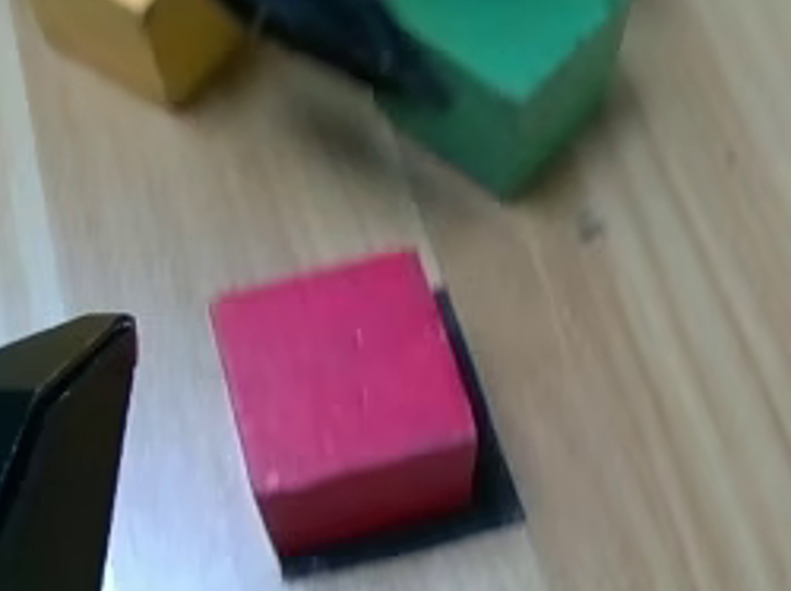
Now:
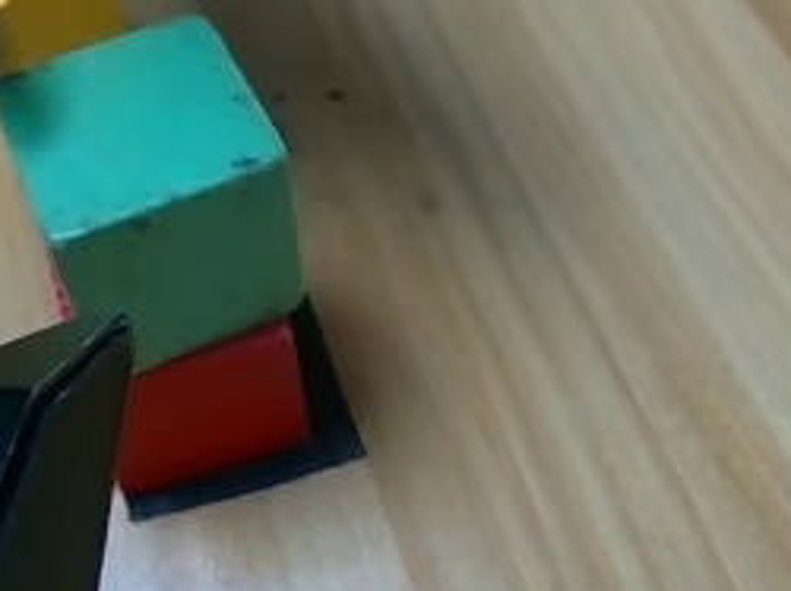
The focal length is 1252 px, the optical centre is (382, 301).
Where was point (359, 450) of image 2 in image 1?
[517, 512]
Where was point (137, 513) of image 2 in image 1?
[290, 570]
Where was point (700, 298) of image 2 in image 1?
out of view
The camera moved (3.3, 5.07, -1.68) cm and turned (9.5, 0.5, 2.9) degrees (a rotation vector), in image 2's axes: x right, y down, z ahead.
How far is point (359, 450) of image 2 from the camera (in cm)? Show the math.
Match in image 1: (517, 512)
Lens distortion: small
With the camera's turn undone = (517, 512) rotated by (-9.5, -0.5, -2.9) degrees = (528, 726)
Shift in y = 726 − 450 = 276 px
Pixels from centre = 726 − 301 = 425 px
Depth = (focal length × move down − pixels from centre × move ahead) / shift = (1252 × 5.07 − 425 × (-1.68)) / 276 = (6347.64 − (-714)) / 276 = 7061.64 / 276 = 25.6 cm
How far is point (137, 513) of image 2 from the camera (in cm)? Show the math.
Match in image 1: (290, 570)
Lens distortion: small
With the camera's turn undone = (290, 570) rotated by (-9.5, -0.5, -2.9) degrees = (294, 802)
Shift in y = 802 − 513 = 289 px
Pixels from centre = 802 − 301 = 501 px
Depth = (focal length × move down − pixels from centre × move ahead) / shift = (1252 × 5.07 − 501 × (-1.68)) / 289 = (6347.64 − (-841.68)) / 289 = 7189.32 / 289 = 24.9 cm
